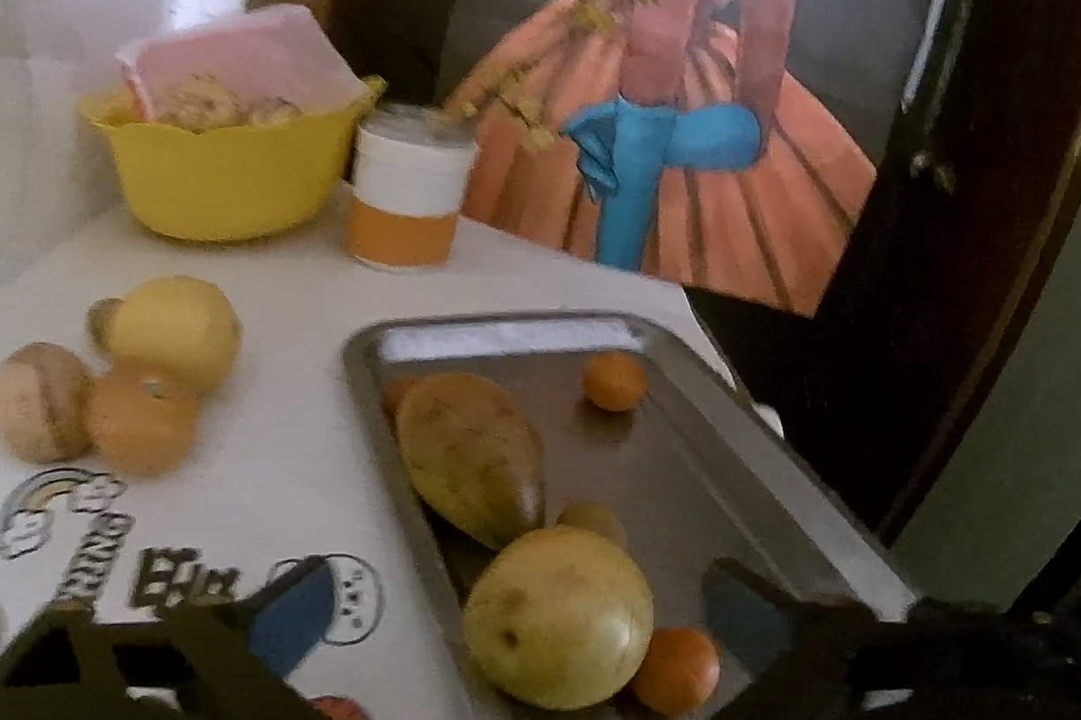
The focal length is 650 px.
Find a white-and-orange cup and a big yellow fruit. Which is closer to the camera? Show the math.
White-and-orange cup: pixel (414, 157), depth ~ 38.8 cm
Big yellow fruit: pixel (560, 616), depth ~ 16.4 cm
Depths: 16.4 < 38.8
Answer: big yellow fruit
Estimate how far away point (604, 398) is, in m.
0.329
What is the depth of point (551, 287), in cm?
47.9
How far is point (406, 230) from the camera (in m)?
0.419
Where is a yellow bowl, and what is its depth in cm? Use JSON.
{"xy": [229, 185], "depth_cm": 35.7}
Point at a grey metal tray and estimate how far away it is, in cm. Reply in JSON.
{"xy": [697, 478], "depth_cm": 31.0}
